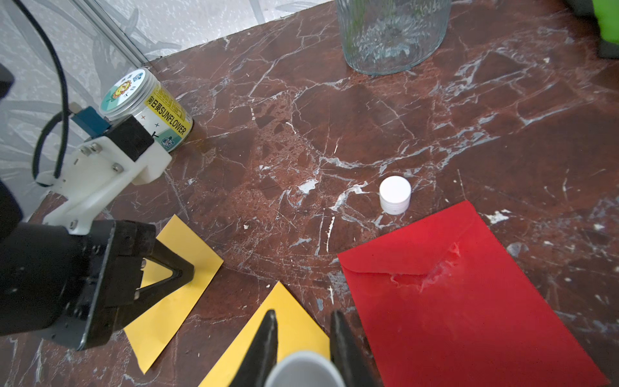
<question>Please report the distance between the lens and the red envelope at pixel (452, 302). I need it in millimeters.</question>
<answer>145 millimeters.</answer>
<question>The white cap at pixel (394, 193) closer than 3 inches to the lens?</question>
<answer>Nope.</answer>
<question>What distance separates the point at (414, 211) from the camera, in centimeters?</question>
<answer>18.4 centimeters.</answer>
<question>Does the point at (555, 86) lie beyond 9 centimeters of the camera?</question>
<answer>Yep.</answer>
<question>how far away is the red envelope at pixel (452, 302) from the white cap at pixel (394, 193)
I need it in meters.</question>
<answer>0.078 meters.</answer>
